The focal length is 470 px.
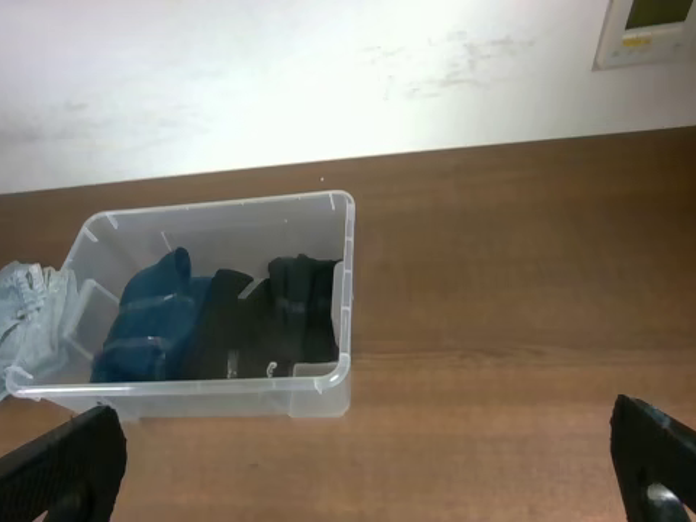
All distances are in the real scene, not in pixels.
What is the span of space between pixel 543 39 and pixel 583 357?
18.45 inches

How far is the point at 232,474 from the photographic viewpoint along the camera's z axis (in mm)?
550

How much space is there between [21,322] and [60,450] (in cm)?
77.9

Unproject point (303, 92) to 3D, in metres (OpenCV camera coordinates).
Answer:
(-0.074, -0.282, 0.782)

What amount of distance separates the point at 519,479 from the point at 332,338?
0.260 m

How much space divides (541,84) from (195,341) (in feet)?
2.170

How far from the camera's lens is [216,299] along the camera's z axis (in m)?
0.644

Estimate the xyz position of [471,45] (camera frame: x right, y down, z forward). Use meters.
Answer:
(0.189, -0.329, 0.714)

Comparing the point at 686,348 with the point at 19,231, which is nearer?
the point at 686,348

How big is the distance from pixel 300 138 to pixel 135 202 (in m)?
0.342

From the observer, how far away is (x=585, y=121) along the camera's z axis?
81.1cm

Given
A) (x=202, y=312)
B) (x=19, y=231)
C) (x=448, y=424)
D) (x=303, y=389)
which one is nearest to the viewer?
(x=303, y=389)

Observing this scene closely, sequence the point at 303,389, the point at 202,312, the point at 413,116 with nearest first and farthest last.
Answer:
the point at 303,389
the point at 202,312
the point at 413,116

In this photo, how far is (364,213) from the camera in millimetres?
787

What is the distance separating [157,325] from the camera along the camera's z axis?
0.616 meters

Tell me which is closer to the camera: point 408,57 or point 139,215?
point 139,215

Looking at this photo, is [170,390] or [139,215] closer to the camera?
[170,390]

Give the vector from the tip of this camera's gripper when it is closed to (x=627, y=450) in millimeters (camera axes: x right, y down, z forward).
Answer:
(51, 0, -10)

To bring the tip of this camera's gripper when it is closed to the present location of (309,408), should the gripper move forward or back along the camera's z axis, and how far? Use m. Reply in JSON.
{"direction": "forward", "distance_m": 0.446}

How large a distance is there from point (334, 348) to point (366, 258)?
0.619 feet

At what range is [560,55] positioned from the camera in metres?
0.722

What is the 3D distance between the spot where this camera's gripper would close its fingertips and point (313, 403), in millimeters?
444

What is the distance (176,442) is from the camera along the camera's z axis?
1.916 ft

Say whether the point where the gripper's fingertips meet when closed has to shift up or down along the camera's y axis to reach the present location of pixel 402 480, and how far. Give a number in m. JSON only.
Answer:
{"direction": "down", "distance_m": 0.208}

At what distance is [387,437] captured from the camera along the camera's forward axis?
55.2 cm

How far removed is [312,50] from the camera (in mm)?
727

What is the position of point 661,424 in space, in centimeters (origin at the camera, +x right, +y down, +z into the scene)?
(5.0, 2.6, 7.5)
